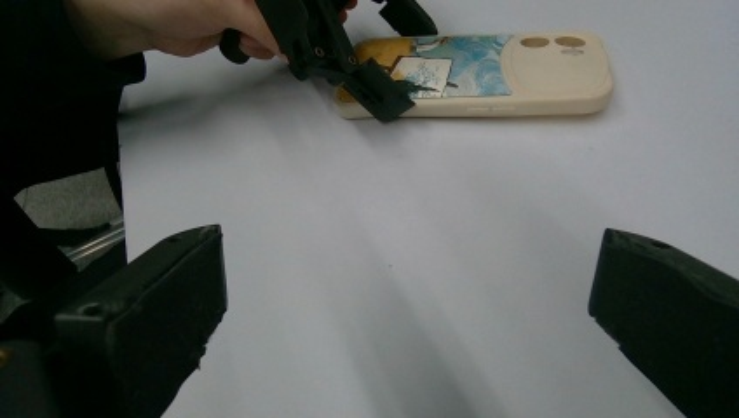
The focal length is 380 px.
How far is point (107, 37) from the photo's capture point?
0.810 feet

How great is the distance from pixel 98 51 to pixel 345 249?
0.727 ft

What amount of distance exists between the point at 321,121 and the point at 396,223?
105 millimetres

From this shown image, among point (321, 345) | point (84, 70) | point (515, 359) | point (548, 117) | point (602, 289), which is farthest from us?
point (84, 70)

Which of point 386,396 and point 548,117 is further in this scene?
point 548,117

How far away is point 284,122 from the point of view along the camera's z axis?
271 mm

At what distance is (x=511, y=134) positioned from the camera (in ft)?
0.71

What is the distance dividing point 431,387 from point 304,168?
147mm

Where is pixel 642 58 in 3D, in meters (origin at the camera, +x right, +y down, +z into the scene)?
(0.167, -0.092, 0.230)

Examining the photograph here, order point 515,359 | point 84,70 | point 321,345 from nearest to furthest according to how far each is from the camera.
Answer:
point 515,359
point 321,345
point 84,70

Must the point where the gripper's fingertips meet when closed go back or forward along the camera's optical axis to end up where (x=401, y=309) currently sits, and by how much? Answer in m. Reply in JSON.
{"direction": "forward", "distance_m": 0.060}

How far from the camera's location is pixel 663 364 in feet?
0.24

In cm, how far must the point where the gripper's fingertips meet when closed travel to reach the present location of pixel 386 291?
7.4

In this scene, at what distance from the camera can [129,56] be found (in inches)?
10.71

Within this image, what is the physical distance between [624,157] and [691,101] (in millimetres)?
55

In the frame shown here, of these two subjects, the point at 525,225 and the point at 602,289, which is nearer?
the point at 602,289

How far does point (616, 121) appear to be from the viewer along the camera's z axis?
0.21 metres

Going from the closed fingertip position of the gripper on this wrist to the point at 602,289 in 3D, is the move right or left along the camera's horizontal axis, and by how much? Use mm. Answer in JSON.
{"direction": "right", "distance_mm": 44}

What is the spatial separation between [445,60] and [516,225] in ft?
0.42

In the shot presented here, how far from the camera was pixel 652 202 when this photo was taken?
0.573 feet

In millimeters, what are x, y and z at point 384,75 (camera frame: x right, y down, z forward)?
(9, -79, 224)

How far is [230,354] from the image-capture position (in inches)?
7.00

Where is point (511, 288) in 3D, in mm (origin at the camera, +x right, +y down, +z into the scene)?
(63, 35, 166)

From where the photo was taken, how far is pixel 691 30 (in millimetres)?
234

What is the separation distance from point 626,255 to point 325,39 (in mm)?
188

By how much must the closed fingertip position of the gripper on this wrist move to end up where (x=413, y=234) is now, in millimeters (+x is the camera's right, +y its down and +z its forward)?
(14, 6, 81)

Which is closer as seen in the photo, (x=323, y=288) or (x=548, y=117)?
(x=323, y=288)
